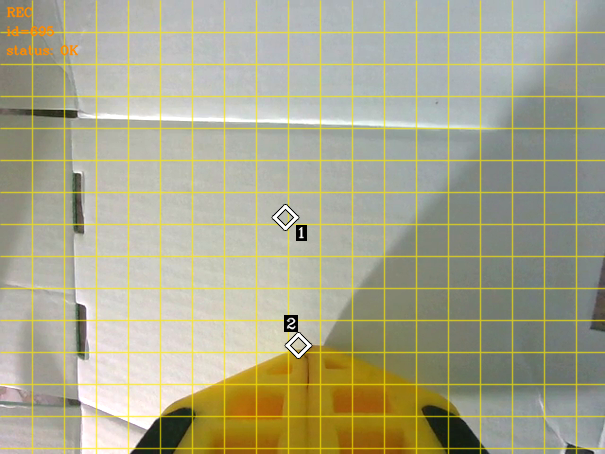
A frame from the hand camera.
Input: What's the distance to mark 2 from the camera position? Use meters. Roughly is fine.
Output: Approx. 0.10 meters
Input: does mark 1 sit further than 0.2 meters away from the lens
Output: No
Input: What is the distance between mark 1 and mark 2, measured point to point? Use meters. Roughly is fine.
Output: Approx. 0.03 meters
